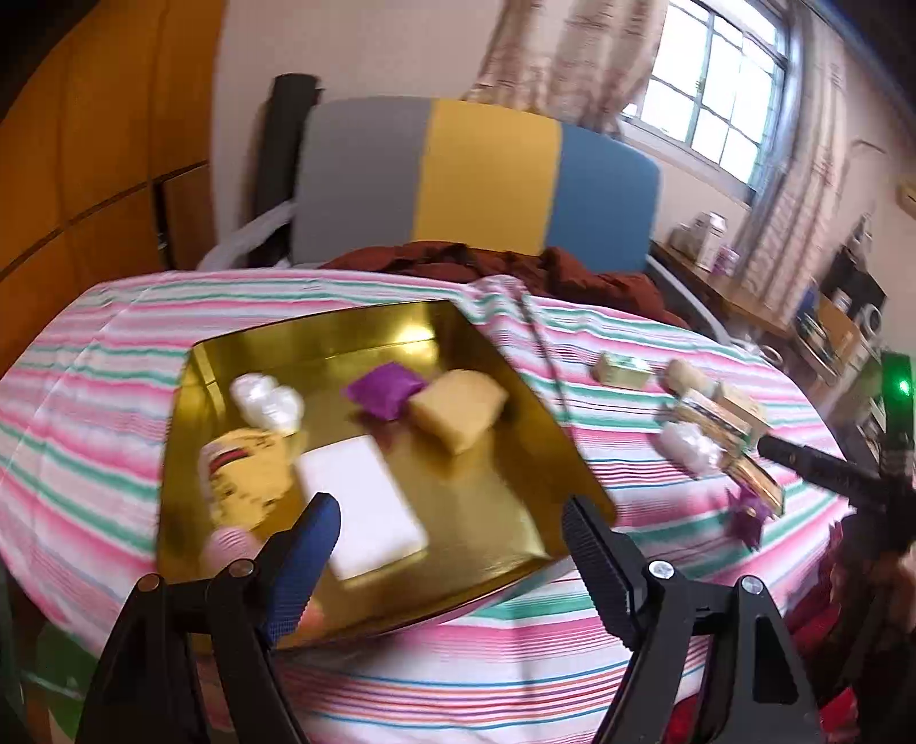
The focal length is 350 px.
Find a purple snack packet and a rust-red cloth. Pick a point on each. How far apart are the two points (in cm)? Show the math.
Purple snack packet: pixel (383, 391), depth ~ 28.4 cm
Rust-red cloth: pixel (548, 274), depth ~ 80.8 cm
Offset across the image ~ 42.3 cm
Depth offset = 80.8 - 28.4 = 52.4 cm
Total distance = sqrt(offset across the image**2 + depth offset**2) = sqrt(42.3**2 + 52.4**2) = 67.3 cm
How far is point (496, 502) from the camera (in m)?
0.254
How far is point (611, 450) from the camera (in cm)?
31.3
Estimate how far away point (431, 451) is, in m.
0.280
